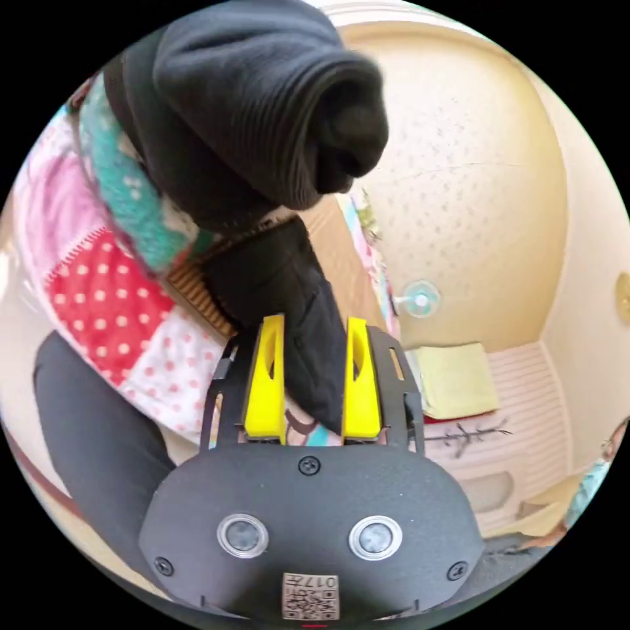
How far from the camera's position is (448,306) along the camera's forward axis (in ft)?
7.224

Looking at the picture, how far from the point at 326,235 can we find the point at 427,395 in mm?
2661

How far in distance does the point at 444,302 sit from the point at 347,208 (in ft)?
6.239

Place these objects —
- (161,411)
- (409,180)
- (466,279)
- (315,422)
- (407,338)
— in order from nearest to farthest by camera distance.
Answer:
(161,411), (315,422), (409,180), (466,279), (407,338)

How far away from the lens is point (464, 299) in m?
2.059

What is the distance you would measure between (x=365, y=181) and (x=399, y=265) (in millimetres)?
1024

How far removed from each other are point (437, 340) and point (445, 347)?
0.250 m

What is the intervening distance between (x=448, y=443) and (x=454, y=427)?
0.849 ft

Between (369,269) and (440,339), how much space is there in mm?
2187

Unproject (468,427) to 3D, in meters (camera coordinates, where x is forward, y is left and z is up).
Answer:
(1.946, -2.268, -1.575)

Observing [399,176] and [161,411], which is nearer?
[161,411]

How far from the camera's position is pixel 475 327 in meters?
2.284

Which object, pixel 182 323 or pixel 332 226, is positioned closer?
pixel 182 323

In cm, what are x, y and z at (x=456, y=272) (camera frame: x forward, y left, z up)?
(185.8, -171.9, 61.6)

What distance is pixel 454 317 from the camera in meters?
2.301

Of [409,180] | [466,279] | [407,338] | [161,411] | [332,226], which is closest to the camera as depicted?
[161,411]

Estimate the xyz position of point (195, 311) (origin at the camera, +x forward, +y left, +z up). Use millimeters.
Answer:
(194, 147, 13)

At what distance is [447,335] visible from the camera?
255.0cm

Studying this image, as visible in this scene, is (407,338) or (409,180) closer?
(409,180)

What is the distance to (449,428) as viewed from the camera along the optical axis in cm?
211.4

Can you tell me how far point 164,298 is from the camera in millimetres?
163

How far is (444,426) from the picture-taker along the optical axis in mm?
2173

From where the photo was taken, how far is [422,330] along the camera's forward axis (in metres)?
2.603
